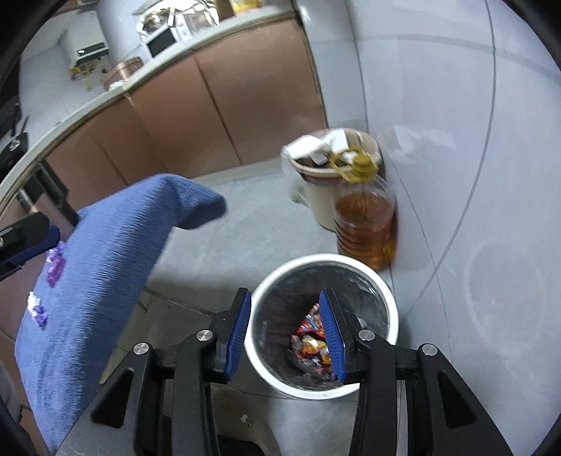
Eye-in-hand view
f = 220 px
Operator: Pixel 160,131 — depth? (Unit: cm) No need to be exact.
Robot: 89 cm
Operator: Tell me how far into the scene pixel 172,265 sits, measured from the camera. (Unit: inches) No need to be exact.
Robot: 34 in
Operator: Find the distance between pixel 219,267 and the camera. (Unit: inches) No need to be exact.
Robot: 31 in
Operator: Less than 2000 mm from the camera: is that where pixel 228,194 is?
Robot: yep
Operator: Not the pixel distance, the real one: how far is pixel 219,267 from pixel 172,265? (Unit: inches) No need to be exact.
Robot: 10 in
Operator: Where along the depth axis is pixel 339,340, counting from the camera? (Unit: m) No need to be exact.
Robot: 0.08 m
